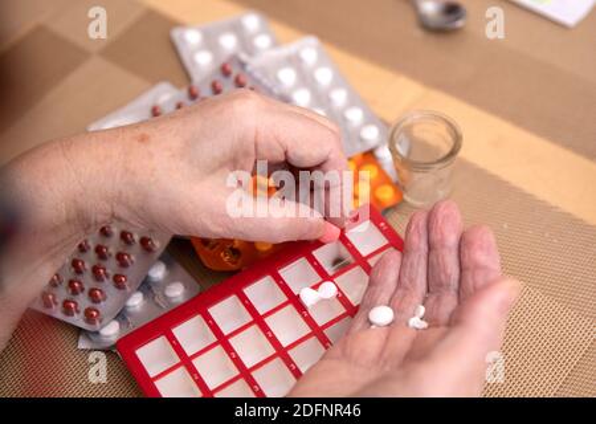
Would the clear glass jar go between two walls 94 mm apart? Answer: yep
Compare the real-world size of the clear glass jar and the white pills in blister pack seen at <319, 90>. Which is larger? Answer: Larger one: the white pills in blister pack.
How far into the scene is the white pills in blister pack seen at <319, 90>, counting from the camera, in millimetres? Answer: The white pills in blister pack seen at <319, 90> sits about 811 mm away.
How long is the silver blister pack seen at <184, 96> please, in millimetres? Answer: Around 115 mm long.
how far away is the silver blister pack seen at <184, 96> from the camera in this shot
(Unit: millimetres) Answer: Maybe 798 mm.
